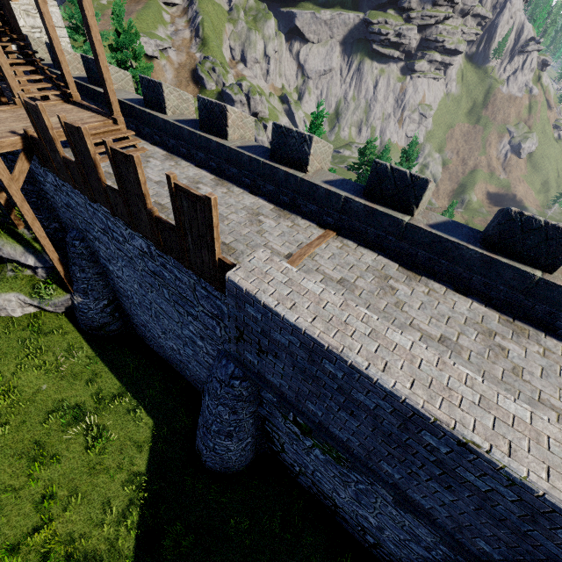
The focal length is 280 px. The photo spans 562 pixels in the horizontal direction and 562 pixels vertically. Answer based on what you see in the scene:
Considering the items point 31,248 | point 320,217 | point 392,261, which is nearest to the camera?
point 392,261

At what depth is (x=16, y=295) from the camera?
39.5ft

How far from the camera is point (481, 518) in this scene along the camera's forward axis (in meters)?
3.76

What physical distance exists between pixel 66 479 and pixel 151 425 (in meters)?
2.74

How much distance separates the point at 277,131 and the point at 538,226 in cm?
618

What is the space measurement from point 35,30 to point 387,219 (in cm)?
2025

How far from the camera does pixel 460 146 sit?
76688 mm

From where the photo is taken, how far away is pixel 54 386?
35.8 feet

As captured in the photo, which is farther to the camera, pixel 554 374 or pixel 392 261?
pixel 392 261

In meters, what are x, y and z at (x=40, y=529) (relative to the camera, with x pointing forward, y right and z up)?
(8.01, -6.84, -7.07)

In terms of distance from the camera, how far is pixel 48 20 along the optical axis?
963 centimetres

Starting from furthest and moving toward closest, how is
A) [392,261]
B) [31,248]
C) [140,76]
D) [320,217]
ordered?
[31,248]
[140,76]
[320,217]
[392,261]

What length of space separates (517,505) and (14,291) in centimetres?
1679

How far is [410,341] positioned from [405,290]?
8.31 feet

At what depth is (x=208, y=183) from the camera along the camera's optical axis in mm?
8875

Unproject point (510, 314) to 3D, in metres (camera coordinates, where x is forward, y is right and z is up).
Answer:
(6.12, 5.00, -0.74)

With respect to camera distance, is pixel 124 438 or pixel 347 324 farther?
pixel 124 438

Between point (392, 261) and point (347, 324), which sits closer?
point (347, 324)

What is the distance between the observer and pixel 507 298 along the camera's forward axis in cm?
603

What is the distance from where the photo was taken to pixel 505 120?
76000 millimetres

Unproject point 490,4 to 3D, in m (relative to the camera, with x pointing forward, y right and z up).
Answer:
(73.50, 54.78, 72.24)

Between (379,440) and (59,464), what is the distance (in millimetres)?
10689

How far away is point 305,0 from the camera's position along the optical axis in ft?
221
